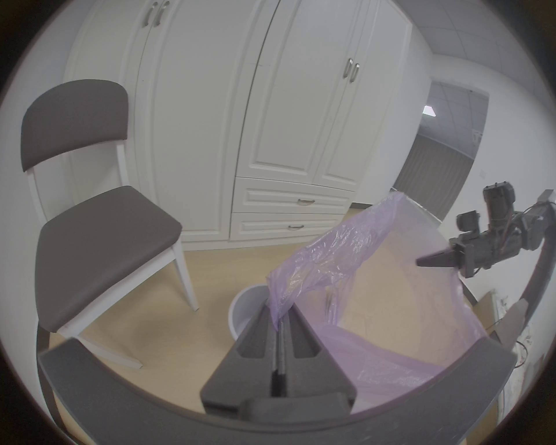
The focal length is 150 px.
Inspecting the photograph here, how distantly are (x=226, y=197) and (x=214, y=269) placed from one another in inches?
14.70

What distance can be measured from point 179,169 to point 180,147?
8.3cm

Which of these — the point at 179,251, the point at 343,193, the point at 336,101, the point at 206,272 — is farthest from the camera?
the point at 343,193

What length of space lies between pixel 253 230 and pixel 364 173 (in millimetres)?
785

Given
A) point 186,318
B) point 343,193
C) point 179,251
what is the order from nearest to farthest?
1. point 179,251
2. point 186,318
3. point 343,193

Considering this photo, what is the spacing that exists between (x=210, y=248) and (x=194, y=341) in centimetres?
48.5

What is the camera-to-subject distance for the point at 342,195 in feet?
2.98

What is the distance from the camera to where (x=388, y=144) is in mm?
1473

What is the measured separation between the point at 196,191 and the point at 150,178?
196mm

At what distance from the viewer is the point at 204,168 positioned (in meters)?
0.53

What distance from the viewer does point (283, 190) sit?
733 mm

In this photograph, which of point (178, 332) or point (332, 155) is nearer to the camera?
point (178, 332)

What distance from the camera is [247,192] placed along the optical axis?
0.67 m

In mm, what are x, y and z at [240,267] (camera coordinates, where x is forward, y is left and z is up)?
(774, 199, -240)

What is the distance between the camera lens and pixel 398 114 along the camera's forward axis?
3.990 ft

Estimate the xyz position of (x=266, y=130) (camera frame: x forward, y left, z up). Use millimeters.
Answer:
(529, 43, 361)

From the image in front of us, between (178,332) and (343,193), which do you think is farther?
(343,193)

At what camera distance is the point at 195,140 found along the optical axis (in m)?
0.46

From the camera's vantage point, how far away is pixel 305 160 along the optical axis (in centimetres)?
67.1

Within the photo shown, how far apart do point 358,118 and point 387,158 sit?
1.49 meters

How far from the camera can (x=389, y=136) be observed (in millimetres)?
1396

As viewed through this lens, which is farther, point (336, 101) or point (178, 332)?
point (336, 101)

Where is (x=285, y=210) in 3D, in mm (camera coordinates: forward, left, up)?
(818, -42, 67)
